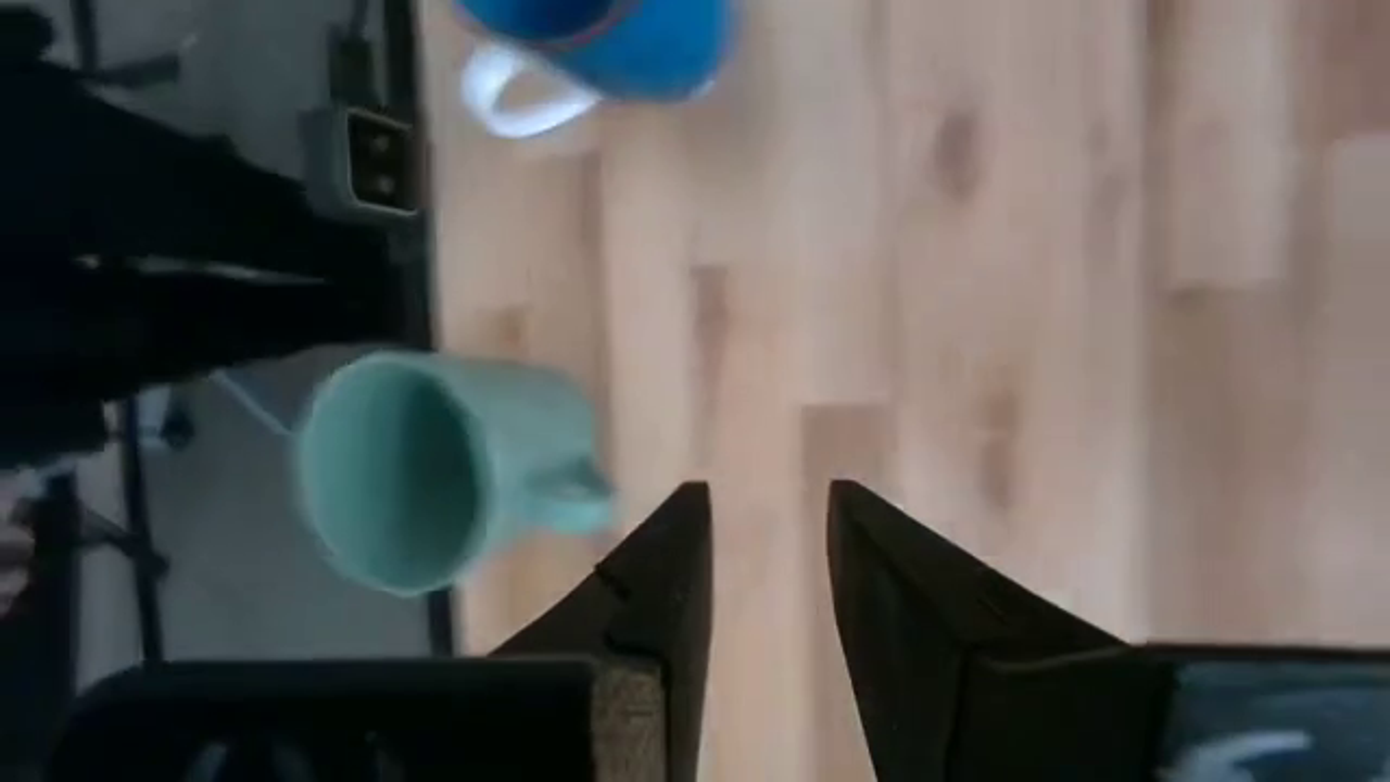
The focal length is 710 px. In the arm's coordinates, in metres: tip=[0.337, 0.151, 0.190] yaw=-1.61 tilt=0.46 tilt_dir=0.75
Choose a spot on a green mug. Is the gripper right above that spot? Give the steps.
Green mug: pixel (446, 457)
Where the gripper would land: (891, 419)
Gap right in the image ≈ -0.196 m
Gap up in the image ≈ -0.021 m
Image right, in the arm's axes = (cos(yaw), sin(yaw)) = (cos(-1.61), sin(-1.61)) = (-0.039, -0.999)
Image up, in the arm's axes = (-sin(yaw), cos(yaw)) = (0.999, -0.039)
Move = gap right × image right + gap up × image up = -0.196 × (-0.039, -0.999) + (-0.021) × (0.999, -0.039) = (-0.013, 0.197) m
New position = tip + move = (0.337, 0.151) + (-0.013, 0.197) = (0.324, 0.348) m
Distance to move = √((-0.013)² + 0.197²) = 0.197 m
Lined up (within 0.02 m)? 0.197 ≥ 0.02, so no
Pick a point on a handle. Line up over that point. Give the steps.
Handle: pixel (500, 64)
Where the gripper would land: (891, 419)
Gap right in the image ≈ -0.127 m
Gap up in the image ≈ 0.128 m
Image right, in the arm's axes = (cos(yaw), sin(yaw)) = (cos(-1.61), sin(-1.61)) = (-0.039, -0.999)
Image up, in the arm's axes = (-sin(yaw), cos(yaw)) = (0.999, -0.039)
Move = gap right × image right + gap up × image up = -0.127 × (-0.039, -0.999) + 0.128 × (0.999, -0.039) = (0.133, 0.122) m
New position = tip + move = (0.337, 0.151) + (0.133, 0.122) = (0.470, 0.273) m
Distance to move = √(0.133² + 0.122²) = 0.180 m
Lined up already (within 0.02 m)? 0.180 ≥ 0.02, so no
